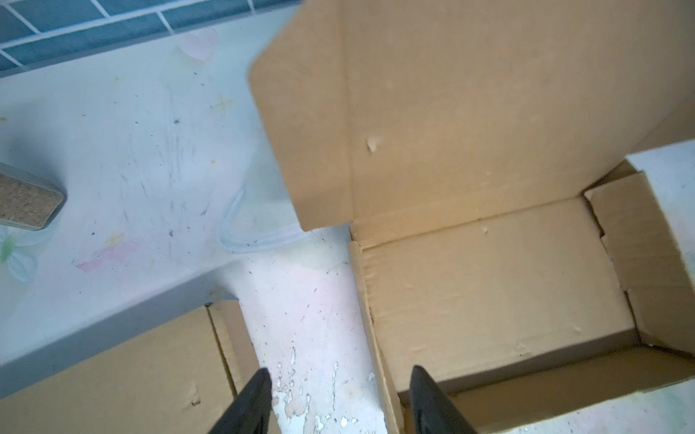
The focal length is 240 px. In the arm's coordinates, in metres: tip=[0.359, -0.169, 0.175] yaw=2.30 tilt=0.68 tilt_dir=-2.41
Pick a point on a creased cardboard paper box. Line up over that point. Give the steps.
Creased cardboard paper box: at (450, 116)
Where the gripper would land: (335, 325)
Gap right in the picture ≈ 0.073 m
Gap up in the picture ≈ 0.133 m
Picture right, in the arm's axes = (cos(yaw), sin(yaw)) = (cos(2.30), sin(2.30)) = (-0.666, 0.746)
Picture up, in the arm's axes = (-sin(yaw), cos(yaw)) = (-0.746, -0.666)
Move = gap right × picture right + gap up × picture up = 0.073 × (-0.666, 0.746) + 0.133 × (-0.746, -0.666) = (-0.148, -0.034) m
Target = tip + move = (0.359, -0.169) + (-0.148, -0.034) = (0.211, -0.203) m
Distance to move = √((-0.148)² + (-0.034)²) = 0.152 m
Lined up already (within 0.02 m)? 0.152 ≥ 0.02, so no
